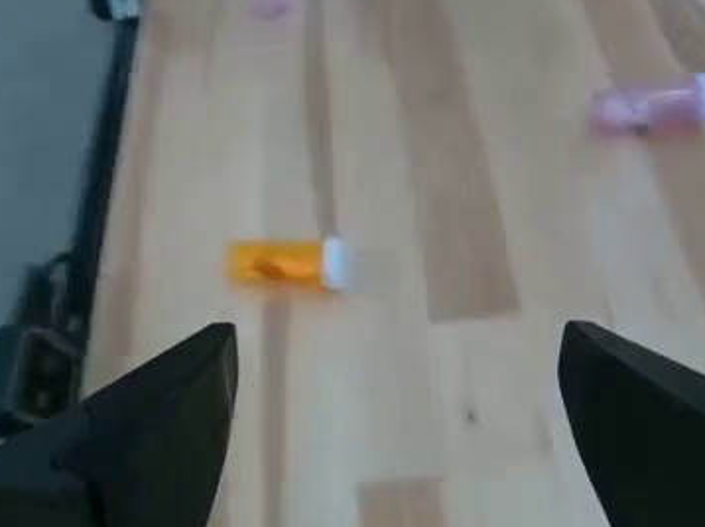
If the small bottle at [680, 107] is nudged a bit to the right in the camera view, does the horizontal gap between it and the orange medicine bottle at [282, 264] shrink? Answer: No
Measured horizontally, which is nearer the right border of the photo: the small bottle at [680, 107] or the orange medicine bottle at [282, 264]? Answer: The small bottle
